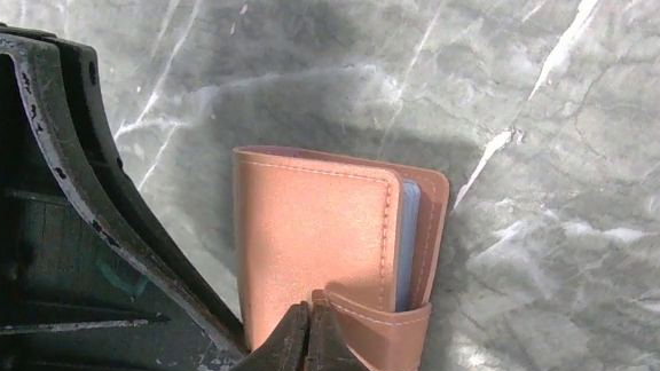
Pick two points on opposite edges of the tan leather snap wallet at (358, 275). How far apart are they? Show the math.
Real size ~ 6.8 cm
Edges: (238, 256), (431, 287)
Apparent size = sqrt((431 - 238)**2 + (287 - 256)**2) = 195 px
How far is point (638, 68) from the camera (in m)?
0.118
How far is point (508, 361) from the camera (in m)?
0.153
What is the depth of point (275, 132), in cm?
18.8
